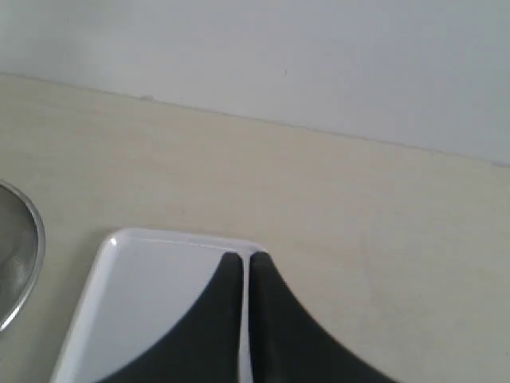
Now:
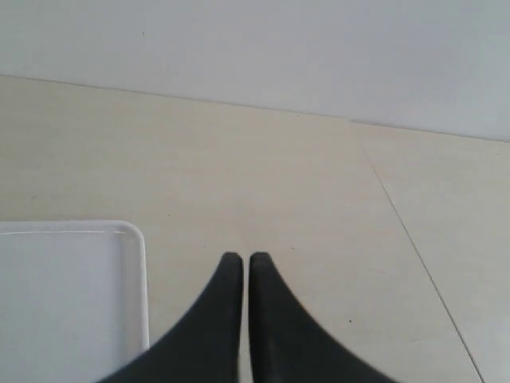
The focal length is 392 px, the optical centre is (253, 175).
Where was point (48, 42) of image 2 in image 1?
[206, 77]
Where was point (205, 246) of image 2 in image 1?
[330, 280]
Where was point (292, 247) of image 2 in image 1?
[422, 296]
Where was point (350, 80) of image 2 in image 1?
[499, 120]
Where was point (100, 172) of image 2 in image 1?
[239, 195]
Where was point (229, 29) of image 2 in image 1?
[371, 66]
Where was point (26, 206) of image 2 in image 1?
[179, 220]
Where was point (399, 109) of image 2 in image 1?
out of view
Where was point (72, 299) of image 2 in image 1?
hidden
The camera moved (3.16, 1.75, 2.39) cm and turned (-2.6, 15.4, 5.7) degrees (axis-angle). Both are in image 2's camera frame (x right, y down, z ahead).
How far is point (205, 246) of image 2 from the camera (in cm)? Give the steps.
Same point in image 1: (330, 280)
Lens distortion: small
With the camera's turn undone = (330, 280) rotated by (2.6, -15.4, -5.7) degrees = (232, 257)
Shift in x = 232 - 205 = 27 px
Pixels from centre = 232 - 253 = -21 px
Depth = (focal length * move right - pixels from centre * move ahead) / shift = (392 * 3.16 - (-21) * 2.39) / 27 = (1238.72 - (-50.19)) / 27 = 1288.91 / 27 = 47.7 cm
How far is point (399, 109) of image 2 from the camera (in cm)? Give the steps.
Same point in image 1: out of view, so can't triangulate
Estimated depth ≈ 76.5 cm
